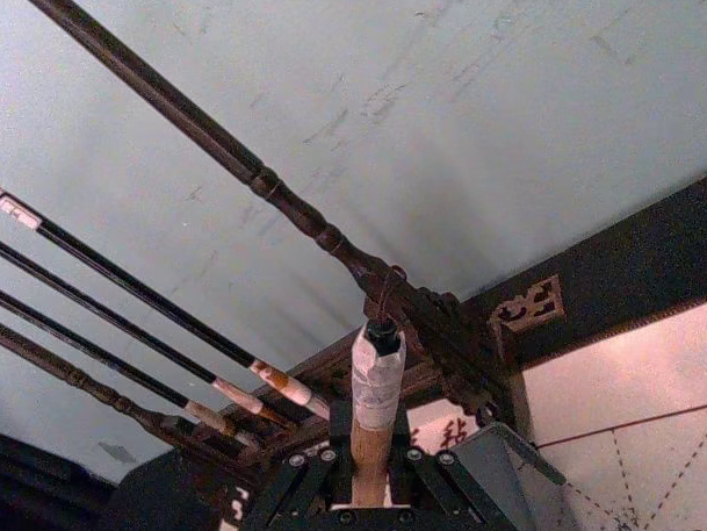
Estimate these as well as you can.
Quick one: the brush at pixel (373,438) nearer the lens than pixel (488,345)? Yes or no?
yes
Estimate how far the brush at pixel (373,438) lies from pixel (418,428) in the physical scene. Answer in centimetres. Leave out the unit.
20.3
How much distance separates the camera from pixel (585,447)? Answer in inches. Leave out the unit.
9.2
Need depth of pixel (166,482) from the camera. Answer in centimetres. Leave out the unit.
65.1
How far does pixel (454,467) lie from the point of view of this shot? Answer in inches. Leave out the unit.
5.5
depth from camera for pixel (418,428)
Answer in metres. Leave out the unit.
0.331
